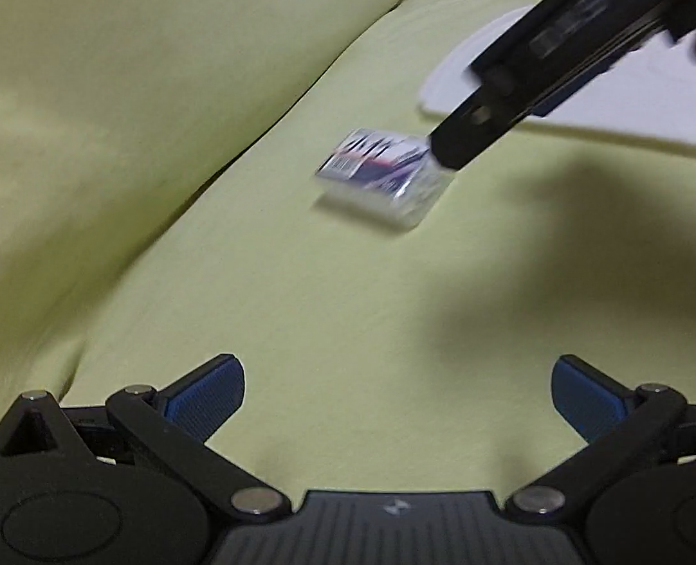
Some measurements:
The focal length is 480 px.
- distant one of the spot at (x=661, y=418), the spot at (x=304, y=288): spot at (x=304, y=288)
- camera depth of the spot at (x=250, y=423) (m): 0.259
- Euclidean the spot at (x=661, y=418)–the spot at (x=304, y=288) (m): 0.256
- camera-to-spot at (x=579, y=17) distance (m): 0.119
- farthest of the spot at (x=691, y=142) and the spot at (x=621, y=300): spot at (x=691, y=142)
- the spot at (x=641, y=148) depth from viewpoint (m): 0.267
